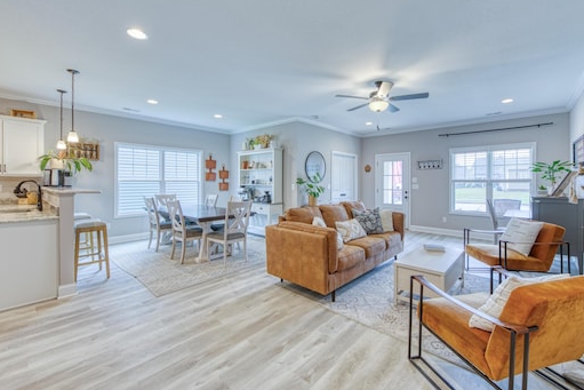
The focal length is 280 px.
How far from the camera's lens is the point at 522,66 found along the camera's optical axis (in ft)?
9.75

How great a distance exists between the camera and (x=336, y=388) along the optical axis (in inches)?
74.8

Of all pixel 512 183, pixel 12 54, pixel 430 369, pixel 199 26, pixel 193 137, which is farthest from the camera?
pixel 193 137

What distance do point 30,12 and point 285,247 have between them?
3.11 metres

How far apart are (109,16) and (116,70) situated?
1.32 metres

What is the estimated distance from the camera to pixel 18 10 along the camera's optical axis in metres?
2.24

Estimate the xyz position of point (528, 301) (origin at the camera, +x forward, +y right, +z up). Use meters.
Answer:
(1.29, 1.14, -0.50)

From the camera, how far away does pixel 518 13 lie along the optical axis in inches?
78.3

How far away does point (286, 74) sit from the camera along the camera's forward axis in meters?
3.43

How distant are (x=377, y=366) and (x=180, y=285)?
254 cm

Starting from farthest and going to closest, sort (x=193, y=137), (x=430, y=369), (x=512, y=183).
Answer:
(x=193, y=137) > (x=512, y=183) > (x=430, y=369)

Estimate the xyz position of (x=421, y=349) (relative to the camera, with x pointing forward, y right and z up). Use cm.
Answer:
(216, 101, -118)

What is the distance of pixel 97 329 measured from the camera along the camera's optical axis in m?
2.70

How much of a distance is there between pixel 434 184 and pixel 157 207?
6032 millimetres

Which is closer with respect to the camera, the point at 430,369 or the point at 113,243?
the point at 430,369

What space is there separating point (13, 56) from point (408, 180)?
723cm

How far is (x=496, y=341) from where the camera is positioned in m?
1.41

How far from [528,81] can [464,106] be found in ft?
4.01

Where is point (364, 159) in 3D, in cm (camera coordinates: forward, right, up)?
(776, 210, 105)

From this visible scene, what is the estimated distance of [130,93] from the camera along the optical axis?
14.2 ft

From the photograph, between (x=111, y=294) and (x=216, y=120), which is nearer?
(x=111, y=294)

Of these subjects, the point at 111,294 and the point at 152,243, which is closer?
the point at 111,294

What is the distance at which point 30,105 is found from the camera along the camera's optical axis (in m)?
4.82
